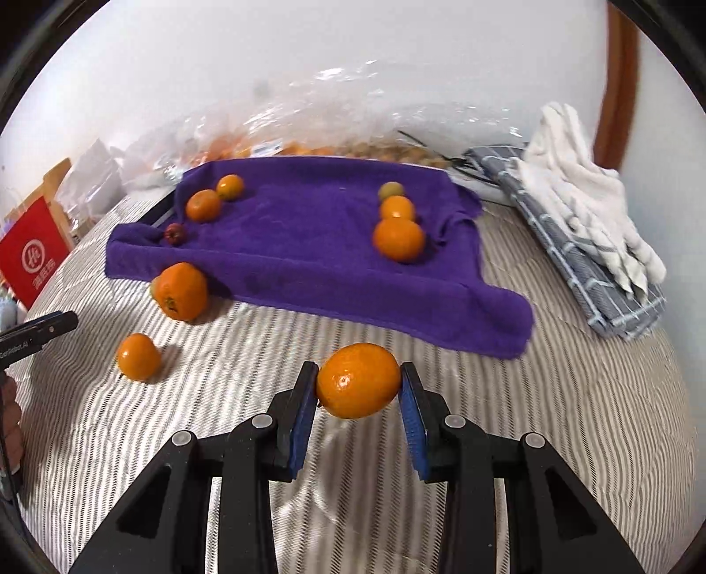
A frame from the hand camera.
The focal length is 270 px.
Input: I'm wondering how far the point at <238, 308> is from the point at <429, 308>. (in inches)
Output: About 5.2 in
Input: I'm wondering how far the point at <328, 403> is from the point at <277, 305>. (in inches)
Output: About 4.0 in
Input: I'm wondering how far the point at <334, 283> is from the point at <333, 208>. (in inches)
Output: About 5.4 in
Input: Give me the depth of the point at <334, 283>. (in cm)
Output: About 16.4 cm
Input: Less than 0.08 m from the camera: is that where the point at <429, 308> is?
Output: No
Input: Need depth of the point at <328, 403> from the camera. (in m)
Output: About 0.101 m
